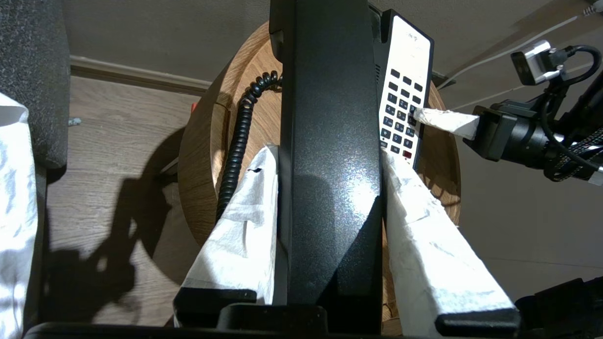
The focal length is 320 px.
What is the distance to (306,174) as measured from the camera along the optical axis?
97 millimetres

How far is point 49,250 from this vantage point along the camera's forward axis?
0.670 meters

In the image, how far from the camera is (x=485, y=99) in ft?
3.468

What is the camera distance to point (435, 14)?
59.7cm

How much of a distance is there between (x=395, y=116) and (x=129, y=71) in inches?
25.54

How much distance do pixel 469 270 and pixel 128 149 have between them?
840 mm

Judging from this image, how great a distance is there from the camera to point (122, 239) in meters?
0.749

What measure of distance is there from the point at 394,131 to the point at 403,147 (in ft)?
0.079

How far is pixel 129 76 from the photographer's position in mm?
758

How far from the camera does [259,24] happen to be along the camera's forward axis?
1.931ft

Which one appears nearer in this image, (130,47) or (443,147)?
(443,147)

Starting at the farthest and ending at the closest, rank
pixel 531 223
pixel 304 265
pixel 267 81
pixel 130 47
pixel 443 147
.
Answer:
pixel 531 223 → pixel 130 47 → pixel 443 147 → pixel 267 81 → pixel 304 265

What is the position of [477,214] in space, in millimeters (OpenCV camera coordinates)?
(581, 149, 1040)

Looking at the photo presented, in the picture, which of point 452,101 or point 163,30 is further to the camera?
point 452,101

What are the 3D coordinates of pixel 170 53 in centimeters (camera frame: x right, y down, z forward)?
(-28.2, -25.0, 67.9)

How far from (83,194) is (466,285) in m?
0.840

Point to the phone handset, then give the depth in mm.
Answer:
(327,163), 99 mm

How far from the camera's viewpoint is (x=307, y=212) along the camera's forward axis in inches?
3.71
